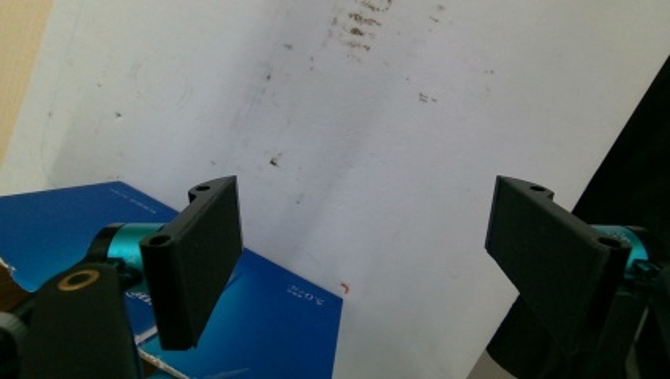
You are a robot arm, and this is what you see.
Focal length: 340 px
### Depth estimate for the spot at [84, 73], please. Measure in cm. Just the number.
31.8

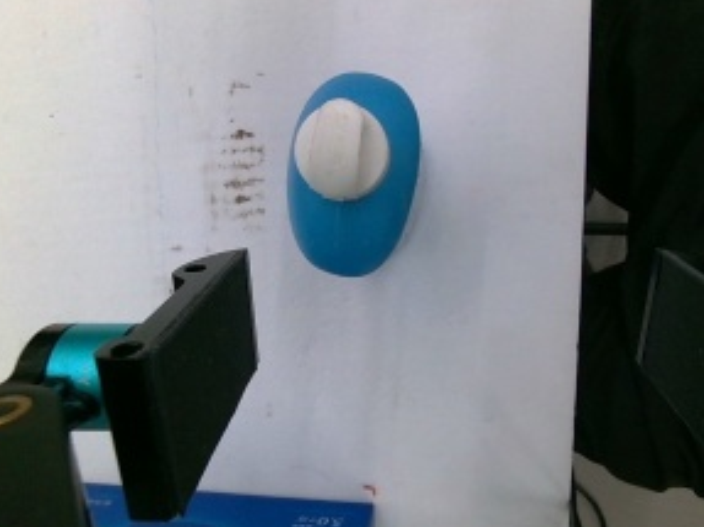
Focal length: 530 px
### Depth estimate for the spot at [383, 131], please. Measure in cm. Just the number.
18.7

